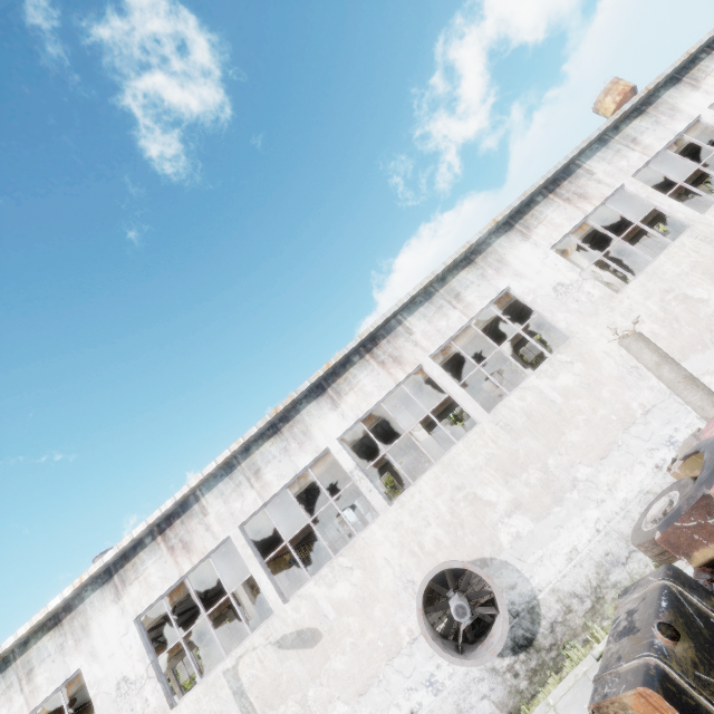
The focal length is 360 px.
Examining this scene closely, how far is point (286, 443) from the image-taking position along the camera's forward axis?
11844 millimetres

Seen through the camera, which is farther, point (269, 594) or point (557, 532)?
point (269, 594)

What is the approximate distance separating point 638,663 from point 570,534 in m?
7.84

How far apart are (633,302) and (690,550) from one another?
9.34 metres

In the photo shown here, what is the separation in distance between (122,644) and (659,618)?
1386 centimetres

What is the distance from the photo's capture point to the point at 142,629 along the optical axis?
35.8 feet

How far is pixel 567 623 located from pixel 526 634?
106 centimetres

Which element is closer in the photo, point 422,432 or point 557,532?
point 557,532

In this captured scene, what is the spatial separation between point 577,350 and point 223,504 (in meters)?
12.2

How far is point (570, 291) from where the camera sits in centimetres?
1177

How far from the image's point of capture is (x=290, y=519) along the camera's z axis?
26812mm

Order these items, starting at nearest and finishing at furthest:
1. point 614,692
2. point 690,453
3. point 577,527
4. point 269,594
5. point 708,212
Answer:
point 614,692 → point 690,453 → point 577,527 → point 269,594 → point 708,212

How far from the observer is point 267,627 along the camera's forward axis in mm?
10156

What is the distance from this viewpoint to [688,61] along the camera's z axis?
13938mm

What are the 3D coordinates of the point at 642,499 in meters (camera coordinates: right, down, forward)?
(7.60, 3.79, 9.52)

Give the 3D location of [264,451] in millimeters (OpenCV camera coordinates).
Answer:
(-3066, 3140, 11891)

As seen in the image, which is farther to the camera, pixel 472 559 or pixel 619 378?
pixel 619 378

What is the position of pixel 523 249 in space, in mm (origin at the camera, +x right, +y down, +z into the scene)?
(5880, -3795, 12586)

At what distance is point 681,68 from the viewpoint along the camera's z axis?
1391cm

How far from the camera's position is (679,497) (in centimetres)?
494

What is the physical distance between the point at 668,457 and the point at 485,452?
4.74 m

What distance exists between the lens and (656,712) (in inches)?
106

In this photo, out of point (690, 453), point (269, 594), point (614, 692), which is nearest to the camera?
point (614, 692)
